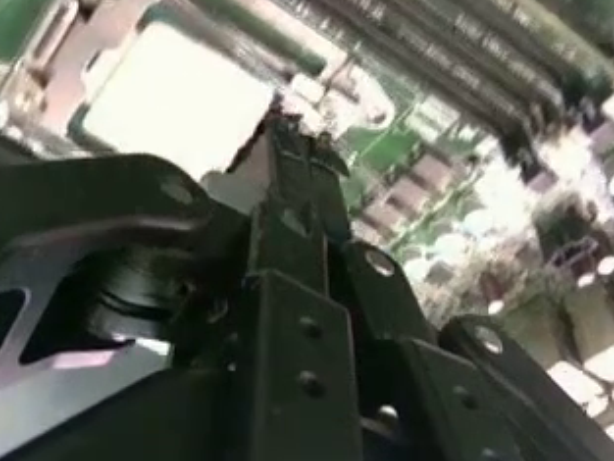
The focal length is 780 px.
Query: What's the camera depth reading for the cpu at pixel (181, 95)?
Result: The depth is 20.3 centimeters.
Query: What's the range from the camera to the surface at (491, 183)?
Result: It's 23.3 centimeters away.
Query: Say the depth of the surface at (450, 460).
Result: It's roughly 8.2 centimeters from the lens.
